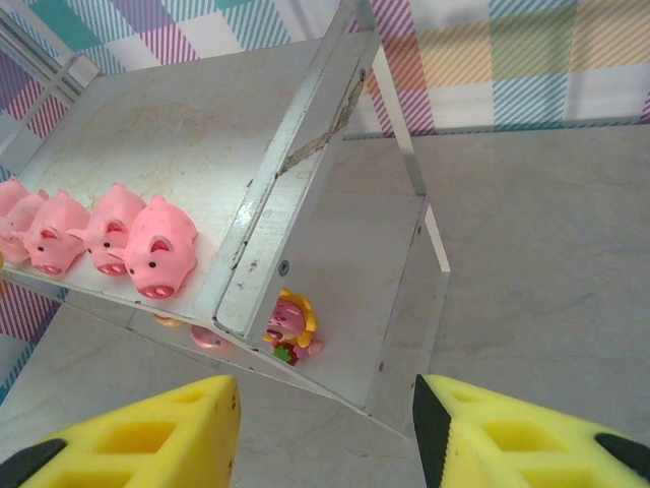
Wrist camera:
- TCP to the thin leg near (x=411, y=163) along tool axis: 0.269 m
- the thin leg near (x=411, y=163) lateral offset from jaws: 0.075 m right
